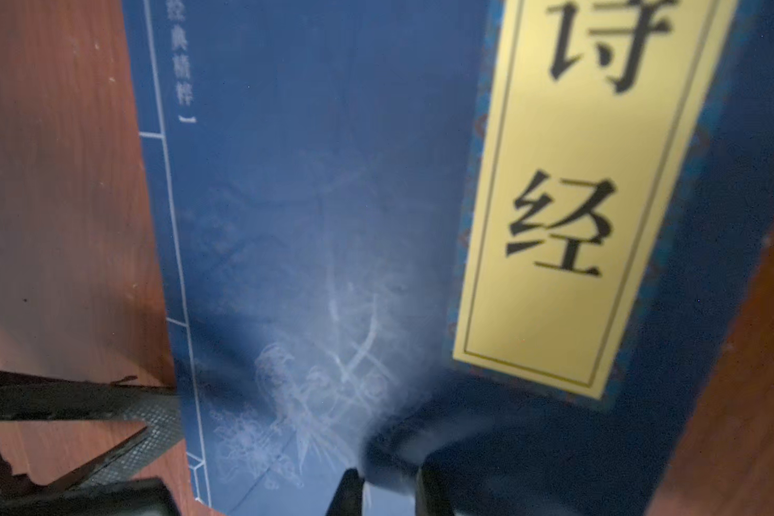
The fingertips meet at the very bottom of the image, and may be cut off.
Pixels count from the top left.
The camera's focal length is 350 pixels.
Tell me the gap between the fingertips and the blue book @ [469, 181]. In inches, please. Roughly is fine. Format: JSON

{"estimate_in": 3}

